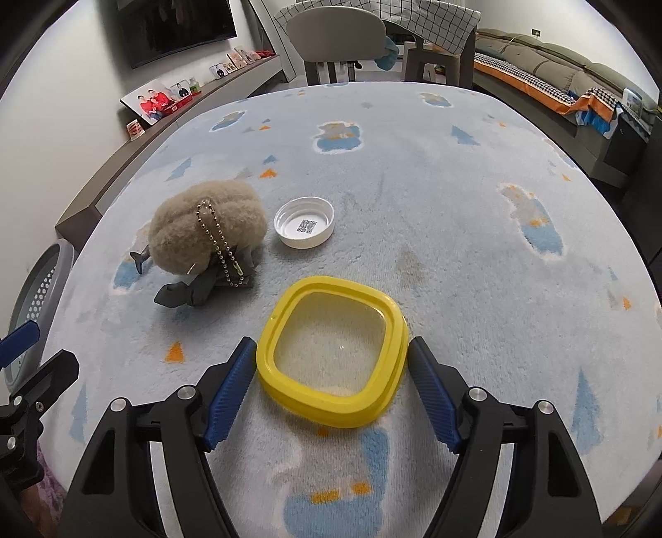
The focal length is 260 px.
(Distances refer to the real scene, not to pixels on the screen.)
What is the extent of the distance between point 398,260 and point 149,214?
25.6cm

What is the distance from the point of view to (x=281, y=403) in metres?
0.10

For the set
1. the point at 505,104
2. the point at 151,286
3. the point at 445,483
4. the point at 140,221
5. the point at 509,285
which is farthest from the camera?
the point at 505,104

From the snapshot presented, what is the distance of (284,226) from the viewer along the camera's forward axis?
17.0 cm

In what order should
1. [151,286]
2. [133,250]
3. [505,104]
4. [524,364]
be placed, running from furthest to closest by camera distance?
[505,104], [133,250], [151,286], [524,364]

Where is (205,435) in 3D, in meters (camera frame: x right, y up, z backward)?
(-0.038, -0.046, -0.059)

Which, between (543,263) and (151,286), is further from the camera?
(151,286)

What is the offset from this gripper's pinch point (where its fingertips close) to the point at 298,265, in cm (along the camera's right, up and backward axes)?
(-2.2, 4.7, -2.6)

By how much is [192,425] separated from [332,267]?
0.375ft

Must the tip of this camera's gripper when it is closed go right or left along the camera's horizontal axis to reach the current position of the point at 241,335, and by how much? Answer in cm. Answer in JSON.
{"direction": "left", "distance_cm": 5.2}

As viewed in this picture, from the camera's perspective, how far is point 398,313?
112 mm

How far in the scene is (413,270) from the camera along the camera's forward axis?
0.14 m

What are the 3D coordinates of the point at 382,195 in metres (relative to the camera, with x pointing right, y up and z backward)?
(0.038, 0.066, -0.184)

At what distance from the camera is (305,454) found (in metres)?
0.10

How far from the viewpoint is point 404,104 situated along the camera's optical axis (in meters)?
0.31

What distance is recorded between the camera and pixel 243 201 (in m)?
0.12

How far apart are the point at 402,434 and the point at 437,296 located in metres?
0.08

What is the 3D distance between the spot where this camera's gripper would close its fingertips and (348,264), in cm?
5.3

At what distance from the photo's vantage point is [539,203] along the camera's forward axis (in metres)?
0.17

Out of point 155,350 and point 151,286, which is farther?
point 151,286

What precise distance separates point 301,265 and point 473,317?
0.347ft

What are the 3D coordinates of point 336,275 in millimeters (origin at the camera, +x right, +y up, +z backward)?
(2, 4, -149)

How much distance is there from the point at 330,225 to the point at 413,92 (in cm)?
38.5

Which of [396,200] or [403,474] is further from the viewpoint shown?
[396,200]

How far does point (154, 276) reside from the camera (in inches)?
6.55

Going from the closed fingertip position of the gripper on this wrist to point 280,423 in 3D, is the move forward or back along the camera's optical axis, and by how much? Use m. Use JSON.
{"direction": "back", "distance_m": 0.023}

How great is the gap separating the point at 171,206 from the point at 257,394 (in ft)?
0.35
